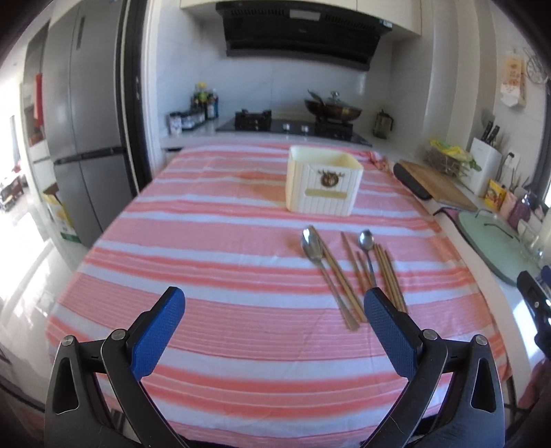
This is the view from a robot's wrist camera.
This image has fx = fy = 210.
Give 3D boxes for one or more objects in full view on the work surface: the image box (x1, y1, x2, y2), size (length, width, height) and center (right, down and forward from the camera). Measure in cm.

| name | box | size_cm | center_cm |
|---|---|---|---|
| metal spoon | [301, 228, 360, 330] | [19.1, 3.2, 2.4] | [8.6, 8.0, 32.4] |

